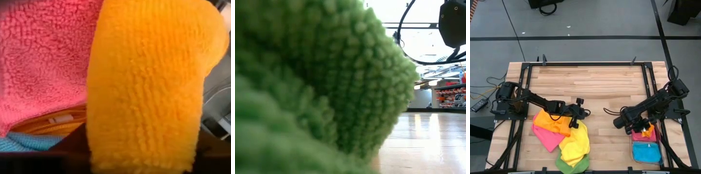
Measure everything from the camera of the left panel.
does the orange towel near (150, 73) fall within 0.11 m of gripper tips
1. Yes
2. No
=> 1. Yes
